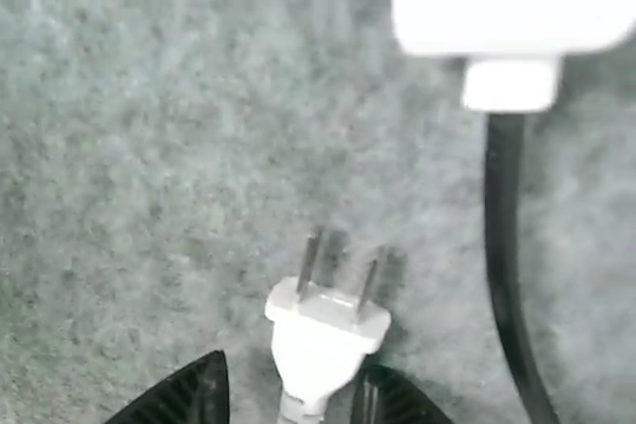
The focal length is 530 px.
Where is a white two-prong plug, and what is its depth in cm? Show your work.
Pixel: (327, 330)
Edge pixels: (266, 304), (358, 370)
Size in pixels = √((358 - 266)² + (370 - 304)²) = 113 px
True size ≈ 2.6 cm
Distance = focal length · true size / size in pixels = 530 · 2.6 / 113 = 12.2 cm
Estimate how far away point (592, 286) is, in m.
0.107
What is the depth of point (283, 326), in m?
0.125
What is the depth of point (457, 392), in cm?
12.8
